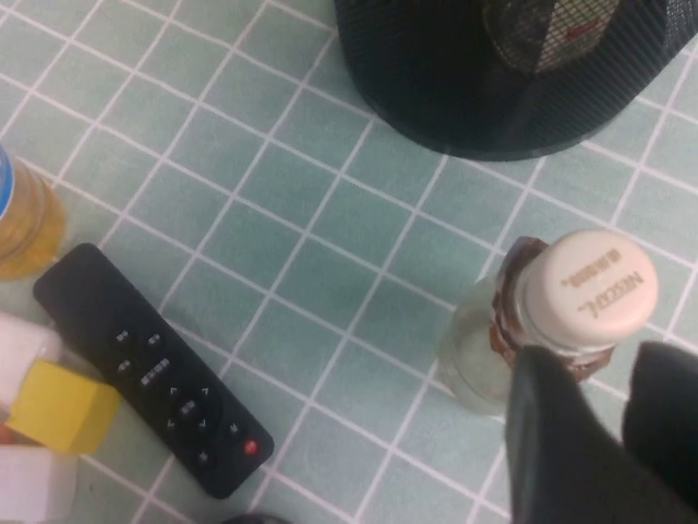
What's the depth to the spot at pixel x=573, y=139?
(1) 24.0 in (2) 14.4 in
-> (2)
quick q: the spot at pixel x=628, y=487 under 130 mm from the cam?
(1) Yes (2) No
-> (1)
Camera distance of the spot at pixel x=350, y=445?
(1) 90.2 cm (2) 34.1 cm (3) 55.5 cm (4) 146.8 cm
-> (2)
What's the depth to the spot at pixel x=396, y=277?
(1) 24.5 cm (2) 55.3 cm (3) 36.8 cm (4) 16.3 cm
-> (3)
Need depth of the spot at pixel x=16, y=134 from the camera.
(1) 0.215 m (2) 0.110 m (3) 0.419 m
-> (3)
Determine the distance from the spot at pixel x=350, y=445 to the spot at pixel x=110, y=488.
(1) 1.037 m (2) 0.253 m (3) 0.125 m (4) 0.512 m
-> (3)
